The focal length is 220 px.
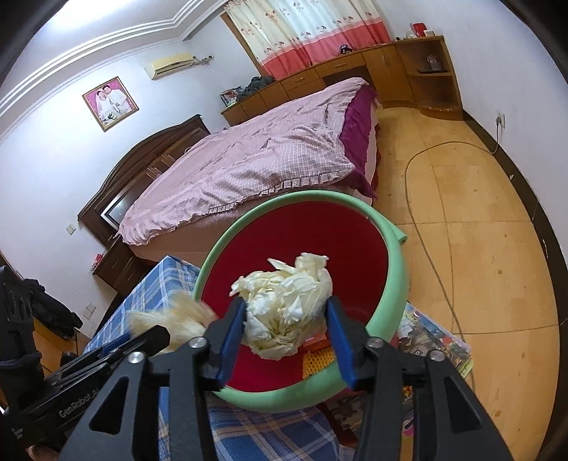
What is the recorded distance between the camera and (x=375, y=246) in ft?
0.70

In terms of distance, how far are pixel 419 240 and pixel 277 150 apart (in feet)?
2.20

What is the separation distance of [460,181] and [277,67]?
2740 mm

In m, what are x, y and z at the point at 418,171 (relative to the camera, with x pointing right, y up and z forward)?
(0.800, 0.454, 1.075)

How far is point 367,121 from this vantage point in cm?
107.4

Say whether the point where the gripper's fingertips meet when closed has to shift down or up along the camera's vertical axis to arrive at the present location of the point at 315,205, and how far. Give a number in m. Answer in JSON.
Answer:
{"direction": "up", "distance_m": 0.087}

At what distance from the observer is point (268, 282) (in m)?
0.13

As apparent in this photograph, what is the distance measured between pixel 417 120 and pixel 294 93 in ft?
5.30

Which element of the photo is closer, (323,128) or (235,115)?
(323,128)

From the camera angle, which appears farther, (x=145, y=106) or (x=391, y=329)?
(x=145, y=106)

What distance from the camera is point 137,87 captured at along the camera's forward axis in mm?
1735

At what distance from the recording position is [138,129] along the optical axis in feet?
6.22

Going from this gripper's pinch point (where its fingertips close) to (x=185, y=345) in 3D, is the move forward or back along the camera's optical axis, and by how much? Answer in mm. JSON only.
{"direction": "back", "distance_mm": 54}

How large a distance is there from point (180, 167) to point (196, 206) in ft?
4.50

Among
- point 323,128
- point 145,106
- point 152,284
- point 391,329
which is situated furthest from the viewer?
point 145,106

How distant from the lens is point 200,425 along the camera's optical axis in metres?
0.04

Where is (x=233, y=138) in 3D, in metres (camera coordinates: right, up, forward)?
(-0.431, 0.910, 1.639)

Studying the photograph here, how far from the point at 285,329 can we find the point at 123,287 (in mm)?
2079

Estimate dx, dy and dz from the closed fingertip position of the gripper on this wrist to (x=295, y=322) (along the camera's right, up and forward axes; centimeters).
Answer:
(0.5, -0.4, -1.8)

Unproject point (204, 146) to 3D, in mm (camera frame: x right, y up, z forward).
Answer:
(-900, 1118, 2145)

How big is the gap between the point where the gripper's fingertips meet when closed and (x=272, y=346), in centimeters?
2.7

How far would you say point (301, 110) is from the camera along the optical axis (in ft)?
3.74

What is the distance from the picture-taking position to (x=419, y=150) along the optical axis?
1195 mm

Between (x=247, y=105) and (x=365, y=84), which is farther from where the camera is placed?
(x=247, y=105)

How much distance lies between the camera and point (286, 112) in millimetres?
1331

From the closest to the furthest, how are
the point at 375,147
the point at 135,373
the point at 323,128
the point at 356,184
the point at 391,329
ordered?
the point at 135,373 → the point at 391,329 → the point at 356,184 → the point at 323,128 → the point at 375,147

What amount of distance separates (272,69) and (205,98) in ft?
3.70
